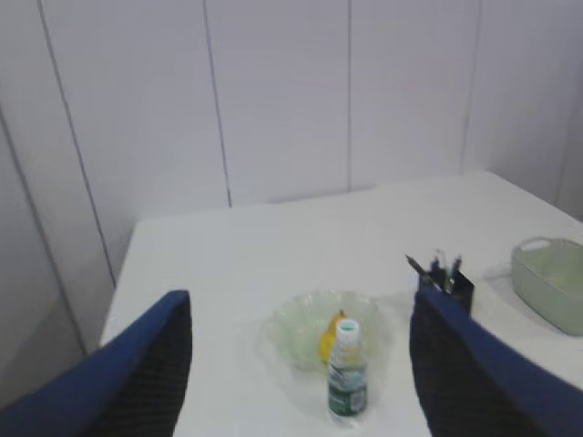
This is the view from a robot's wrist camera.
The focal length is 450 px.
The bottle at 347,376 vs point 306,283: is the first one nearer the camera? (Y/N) Y
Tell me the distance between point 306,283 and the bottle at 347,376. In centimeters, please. 40.1 centimeters
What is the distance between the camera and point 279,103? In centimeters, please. 132.6 centimeters
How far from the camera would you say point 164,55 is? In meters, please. 1.207 meters
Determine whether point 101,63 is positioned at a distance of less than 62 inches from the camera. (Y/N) Y
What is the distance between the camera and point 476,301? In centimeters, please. 92.3 centimeters
